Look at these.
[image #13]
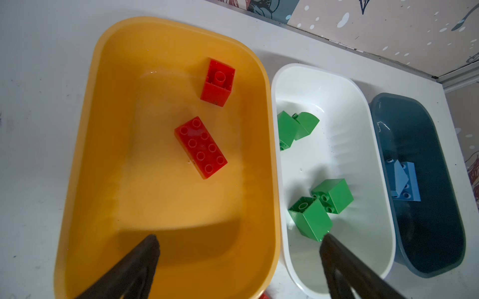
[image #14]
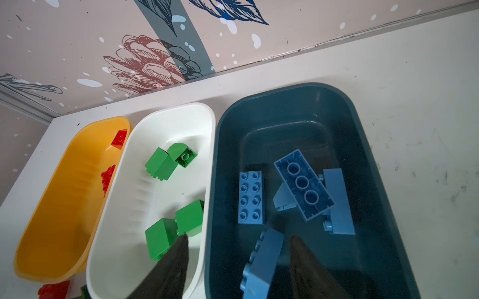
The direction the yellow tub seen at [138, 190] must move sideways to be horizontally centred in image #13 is right.
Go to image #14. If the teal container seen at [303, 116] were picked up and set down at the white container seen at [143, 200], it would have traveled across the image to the left.
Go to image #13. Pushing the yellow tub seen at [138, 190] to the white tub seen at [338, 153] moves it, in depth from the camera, farther
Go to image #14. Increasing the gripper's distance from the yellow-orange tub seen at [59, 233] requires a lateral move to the right.
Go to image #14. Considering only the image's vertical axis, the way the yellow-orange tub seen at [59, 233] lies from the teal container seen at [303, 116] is down.
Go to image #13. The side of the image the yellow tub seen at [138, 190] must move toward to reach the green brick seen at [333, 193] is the right.
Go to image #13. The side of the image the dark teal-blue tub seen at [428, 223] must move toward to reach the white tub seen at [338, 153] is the left.
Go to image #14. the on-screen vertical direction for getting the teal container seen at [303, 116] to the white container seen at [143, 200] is down
